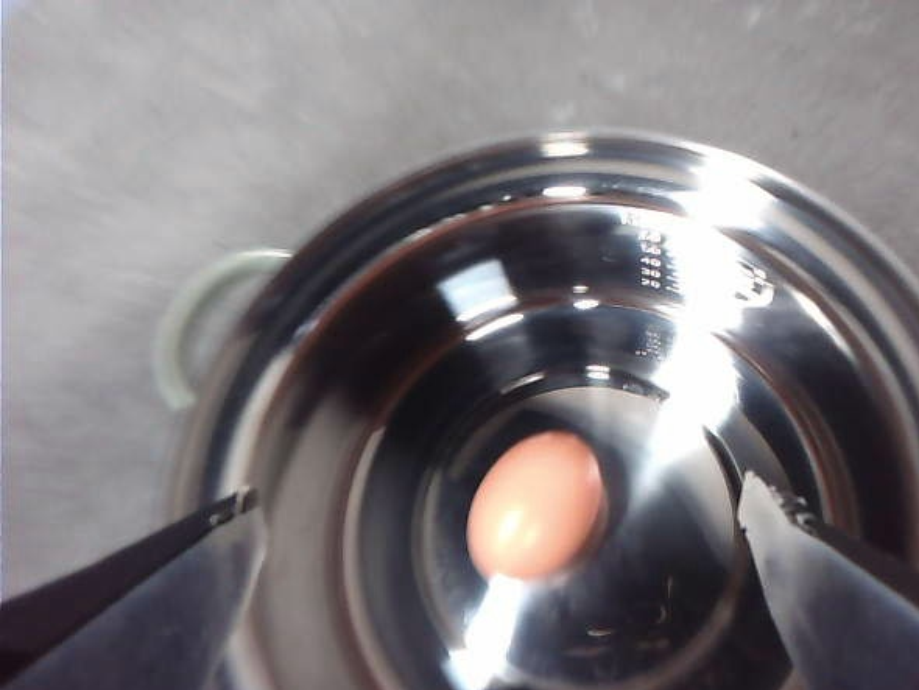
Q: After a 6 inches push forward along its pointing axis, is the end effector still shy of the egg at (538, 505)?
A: No.
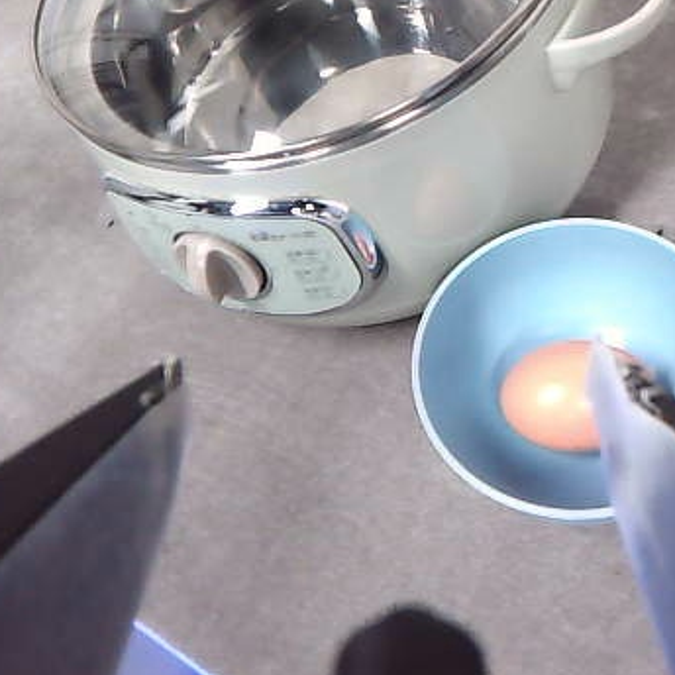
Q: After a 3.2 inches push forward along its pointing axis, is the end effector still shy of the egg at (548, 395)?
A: Yes.
